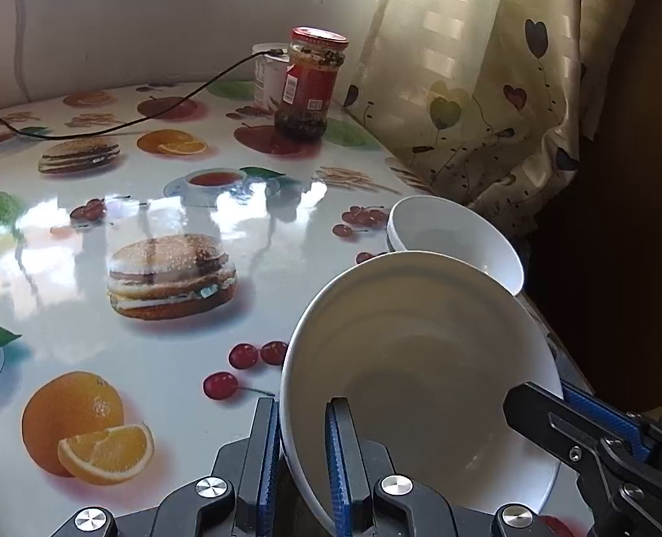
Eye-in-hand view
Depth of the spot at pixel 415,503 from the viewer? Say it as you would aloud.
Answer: seven centimetres
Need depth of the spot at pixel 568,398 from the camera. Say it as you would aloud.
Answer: thirteen centimetres
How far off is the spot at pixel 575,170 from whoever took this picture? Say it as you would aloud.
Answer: fifty-five centimetres
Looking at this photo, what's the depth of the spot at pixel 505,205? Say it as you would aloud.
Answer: fifty-nine centimetres
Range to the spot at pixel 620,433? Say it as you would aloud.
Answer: eleven centimetres
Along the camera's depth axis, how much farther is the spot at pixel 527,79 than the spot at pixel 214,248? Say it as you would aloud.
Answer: twenty-seven centimetres
